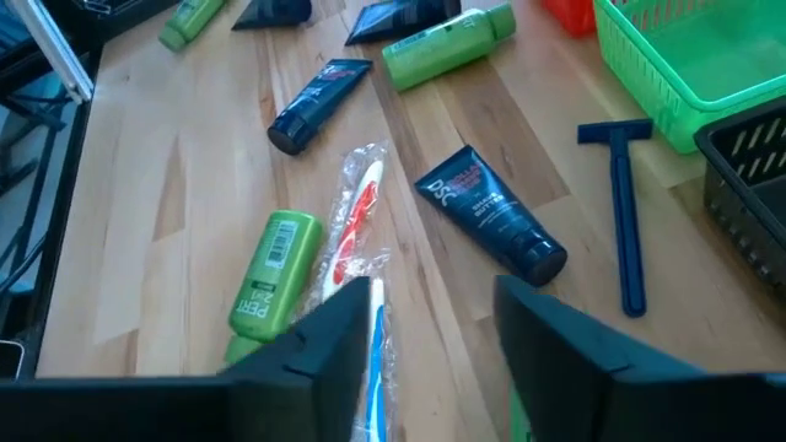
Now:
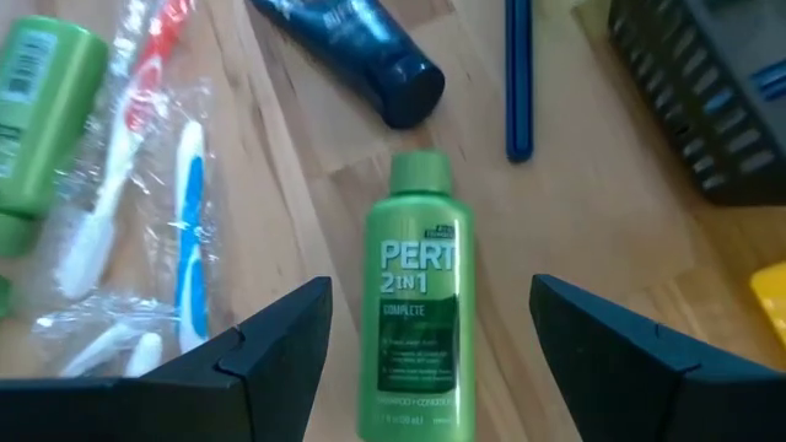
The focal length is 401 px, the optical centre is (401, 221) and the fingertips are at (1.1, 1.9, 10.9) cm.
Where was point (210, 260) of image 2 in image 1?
[389, 387]
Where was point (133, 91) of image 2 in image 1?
[338, 257]
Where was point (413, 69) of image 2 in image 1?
[544, 251]
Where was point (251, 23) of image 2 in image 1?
[416, 206]
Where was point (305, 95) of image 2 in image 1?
[455, 257]
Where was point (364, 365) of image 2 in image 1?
out of view
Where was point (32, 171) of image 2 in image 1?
[277, 312]
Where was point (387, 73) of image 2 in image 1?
[524, 253]
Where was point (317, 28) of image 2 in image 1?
[467, 215]
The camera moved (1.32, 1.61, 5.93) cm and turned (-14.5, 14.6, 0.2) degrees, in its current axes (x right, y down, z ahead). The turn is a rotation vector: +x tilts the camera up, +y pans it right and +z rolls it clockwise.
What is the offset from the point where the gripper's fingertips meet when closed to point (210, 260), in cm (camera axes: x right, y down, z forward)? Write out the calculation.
Match in image 1: (389, 387)
Lens distortion: small
With the camera's turn undone = (389, 387) rotated by (14.5, -14.6, -0.2) degrees = (288, 281)
Parallax in x = 288 - 210 = 78 px
Pixels from centre = 288 - 401 = -113 px
Depth = (focal length × move right - pixels from centre × move ahead) / parallax = (401 × 1.32 - (-113) × 5.93) / 78 = (529.32 - (-670.09)) / 78 = 1199.41 / 78 = 15.4 cm
Right of the camera = (x - centre x) × depth / focal length = (210 - 401) × 15.4 / 401 = -7.3 cm
Down from the camera = (y - centre y) × depth / focal length = (260 - 221) × 15.4 / 401 = 1.5 cm
Offset = (right, down, depth) - fingertips = (-7.3, 1.5, 15.4) - (1.1, 1.9, 10.9) = (-8.4, -0.4, 4.5) cm
Between the fingers? no
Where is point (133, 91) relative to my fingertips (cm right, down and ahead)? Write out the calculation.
Match in image 1: (338, 257)
Lens distortion: small
With the camera's turn undone = (338, 257) rotated by (14.5, -14.6, -0.2) degrees = (225, 154)
Parallax in x = 225 - 133 = 92 px
Pixels from centre = 225 - 401 = -176 px
Depth = (focal length × move right - pixels from centre × move ahead) / parallax = (401 × 1.32 - (-176) × 5.93) / 92 = (529.32 - (-1043.68)) / 92 = 1573 / 92 = 17.1 cm
Right of the camera ≈ -11.6 cm
Down from the camera ≈ -5.6 cm
Offset = (right, down, depth) - fingertips = (-11.6, -5.6, 17.1) - (1.1, 1.9, 10.9) = (-12.7, -7.5, 6.2) cm
Between the fingers? no
